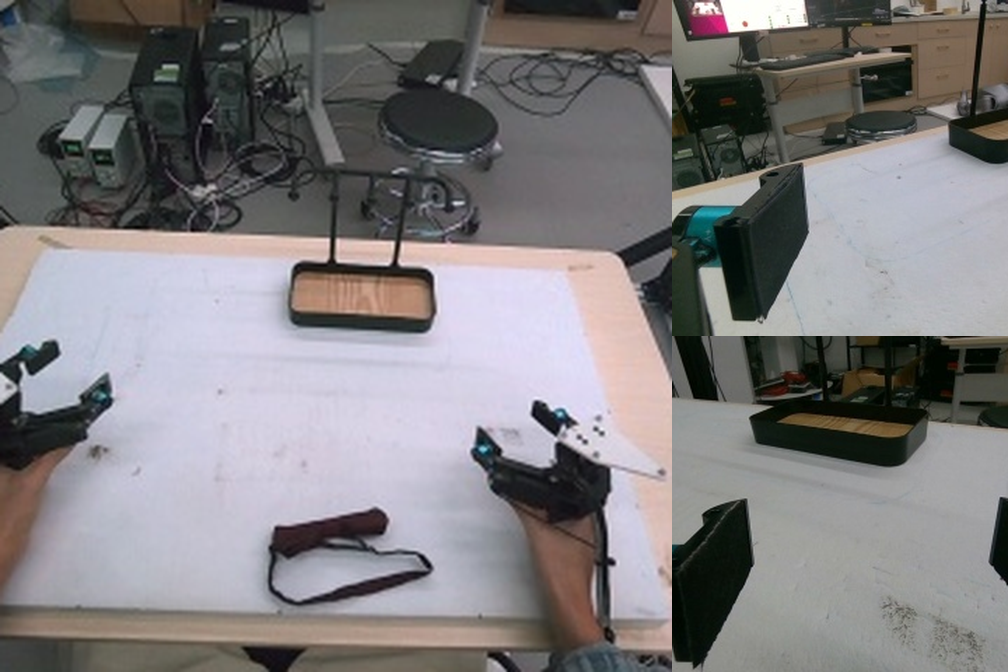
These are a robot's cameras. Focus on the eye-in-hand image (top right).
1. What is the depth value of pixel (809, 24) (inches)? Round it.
69 in or so.
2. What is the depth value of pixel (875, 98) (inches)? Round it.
Approximately 106 in.
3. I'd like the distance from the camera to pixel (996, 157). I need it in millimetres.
Around 335 mm.
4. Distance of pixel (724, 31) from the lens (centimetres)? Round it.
Approximately 150 cm.
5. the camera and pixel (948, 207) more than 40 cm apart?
No
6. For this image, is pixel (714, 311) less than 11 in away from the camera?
Yes
